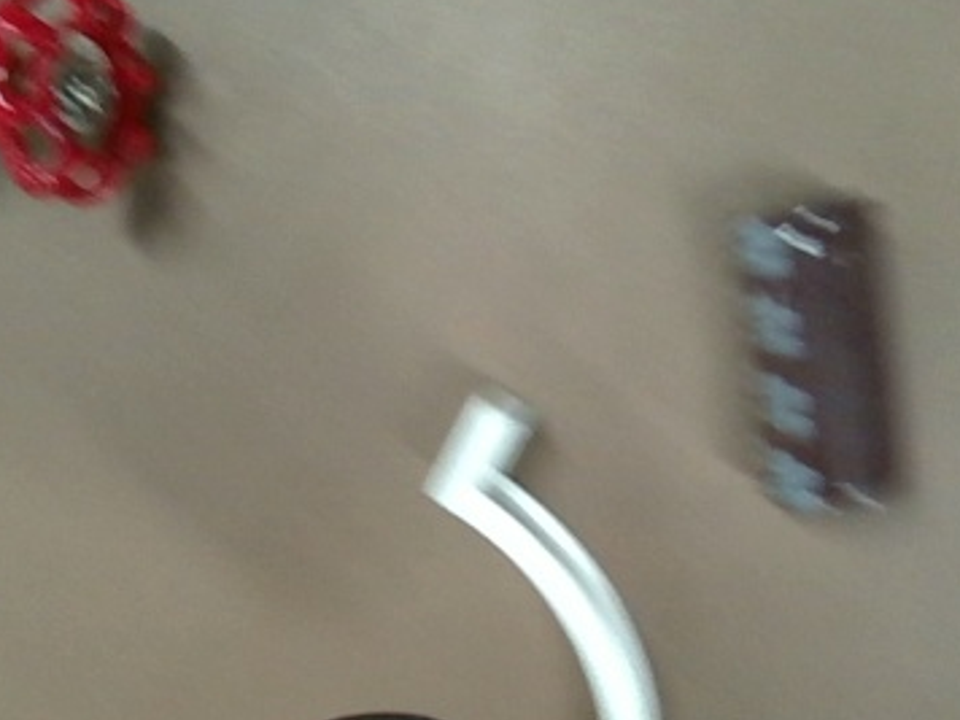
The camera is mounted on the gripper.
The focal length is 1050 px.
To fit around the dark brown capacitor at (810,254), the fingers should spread 2.5 cm.
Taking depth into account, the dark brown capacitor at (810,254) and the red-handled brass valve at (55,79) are 16.5 cm apart.
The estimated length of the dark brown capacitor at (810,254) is 6.3 cm.
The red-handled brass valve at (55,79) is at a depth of 22.6 cm.
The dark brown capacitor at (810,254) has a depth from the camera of 21.0 cm.
